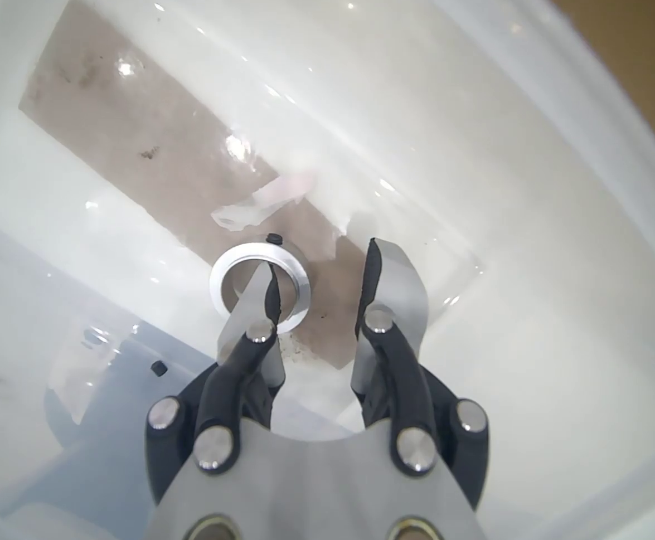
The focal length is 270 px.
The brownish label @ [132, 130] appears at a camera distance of 11cm.
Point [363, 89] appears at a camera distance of 11cm.
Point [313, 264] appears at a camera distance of 14cm.
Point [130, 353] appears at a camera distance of 16cm.
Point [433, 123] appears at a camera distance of 12cm.
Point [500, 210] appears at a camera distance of 13cm.
